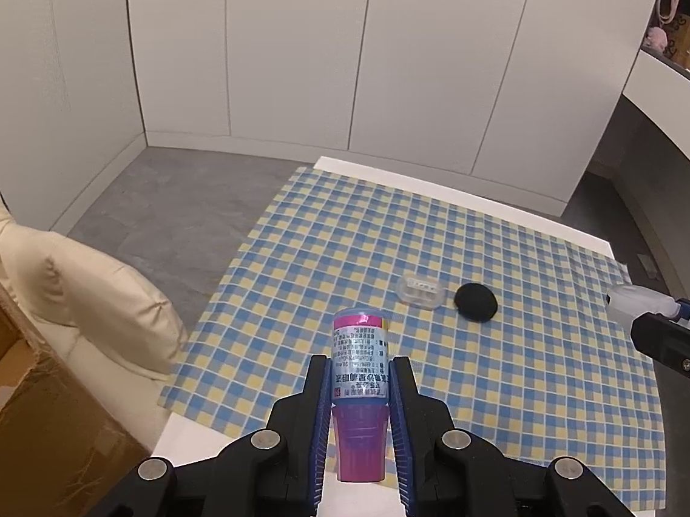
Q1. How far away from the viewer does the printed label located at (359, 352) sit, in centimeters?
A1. 11.7 centimeters.

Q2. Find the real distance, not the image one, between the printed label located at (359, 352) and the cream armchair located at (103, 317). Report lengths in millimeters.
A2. 341 millimeters.

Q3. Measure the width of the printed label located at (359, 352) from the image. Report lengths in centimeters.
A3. 1.7 centimeters.

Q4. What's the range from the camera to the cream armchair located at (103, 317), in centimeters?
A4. 32.7 centimeters.

